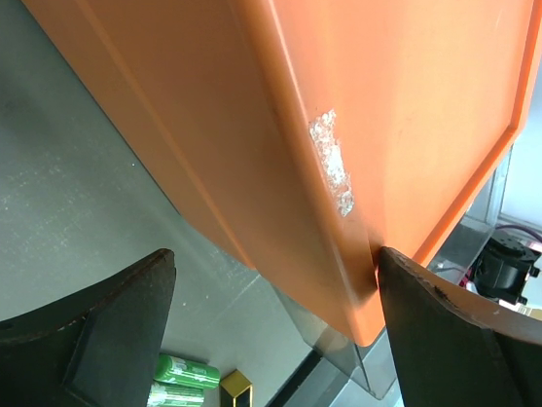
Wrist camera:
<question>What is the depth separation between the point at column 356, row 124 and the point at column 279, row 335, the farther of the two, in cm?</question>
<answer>30.9 cm.</answer>
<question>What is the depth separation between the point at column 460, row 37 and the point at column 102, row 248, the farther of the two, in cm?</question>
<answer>9.7 cm.</answer>
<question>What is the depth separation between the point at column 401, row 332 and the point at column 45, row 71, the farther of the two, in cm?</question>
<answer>5.3 cm.</answer>
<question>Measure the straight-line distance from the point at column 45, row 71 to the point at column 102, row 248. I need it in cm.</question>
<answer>10.0 cm.</answer>
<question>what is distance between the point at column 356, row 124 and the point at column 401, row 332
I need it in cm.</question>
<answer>6.6 cm.</answer>
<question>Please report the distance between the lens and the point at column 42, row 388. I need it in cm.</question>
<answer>6.6 cm.</answer>
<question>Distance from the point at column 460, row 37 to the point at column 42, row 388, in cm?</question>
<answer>14.7 cm.</answer>
